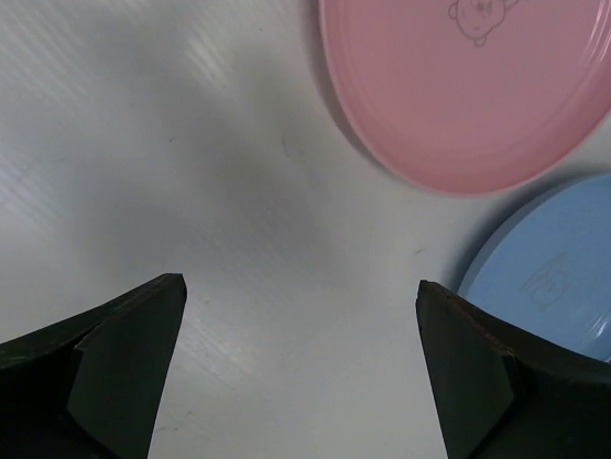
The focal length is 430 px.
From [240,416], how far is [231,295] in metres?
0.098

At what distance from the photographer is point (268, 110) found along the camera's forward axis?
8.46 inches

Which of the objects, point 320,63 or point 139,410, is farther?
point 320,63

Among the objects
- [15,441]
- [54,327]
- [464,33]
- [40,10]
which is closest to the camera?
[15,441]

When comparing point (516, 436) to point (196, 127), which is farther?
point (196, 127)

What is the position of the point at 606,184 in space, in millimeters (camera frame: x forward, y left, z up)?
(295, -210, 32)

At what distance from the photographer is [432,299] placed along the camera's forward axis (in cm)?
12.6

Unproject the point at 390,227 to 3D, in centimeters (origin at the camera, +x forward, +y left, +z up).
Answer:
(26.5, -5.2, 0.1)

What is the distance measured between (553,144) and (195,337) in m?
0.244

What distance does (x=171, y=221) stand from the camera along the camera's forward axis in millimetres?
223

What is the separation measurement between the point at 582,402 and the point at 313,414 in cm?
28.2

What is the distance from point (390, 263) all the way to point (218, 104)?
144 mm

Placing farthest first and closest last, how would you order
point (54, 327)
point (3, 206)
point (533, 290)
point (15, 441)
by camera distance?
point (533, 290) > point (3, 206) > point (54, 327) > point (15, 441)

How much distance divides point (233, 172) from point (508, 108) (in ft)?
0.547

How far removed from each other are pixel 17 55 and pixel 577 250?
1.204 feet

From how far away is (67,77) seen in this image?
0.606 ft

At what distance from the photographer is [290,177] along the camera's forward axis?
0.232m

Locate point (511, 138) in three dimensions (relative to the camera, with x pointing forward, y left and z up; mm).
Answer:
(261, -126, 56)

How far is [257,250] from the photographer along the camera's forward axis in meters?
0.244

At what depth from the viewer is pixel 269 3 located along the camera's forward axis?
0.642 feet

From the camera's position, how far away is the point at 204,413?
28.1 centimetres

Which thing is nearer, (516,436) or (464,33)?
(516,436)

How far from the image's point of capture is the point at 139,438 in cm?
11.4
